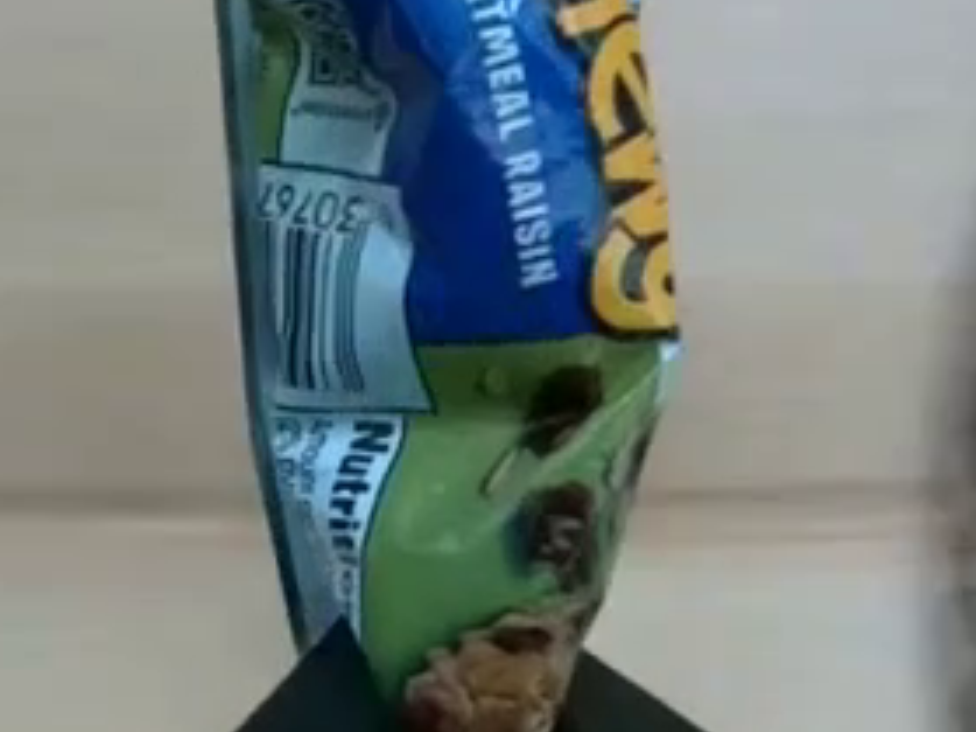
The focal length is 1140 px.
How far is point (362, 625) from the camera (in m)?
0.086
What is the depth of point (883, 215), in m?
0.161
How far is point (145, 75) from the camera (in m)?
0.157
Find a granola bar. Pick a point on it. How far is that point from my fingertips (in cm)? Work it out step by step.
Where the fingertips would meet: pixel (446, 667), depth: about 11.0 cm
Granola bar: pixel (460, 246), depth: about 8.3 cm
Forward = object depth - fingertip depth = 8.3 - 11.0 = -2.7 cm
Right of the fingertips: about -0.1 cm
Down from the fingertips: about -3.5 cm
Total distance = sqrt(forward^2 + right^2 + down^2) = sqrt((-2.7)^2 + (-0.1)^2 + (-3.5)^2) = 4.4 cm
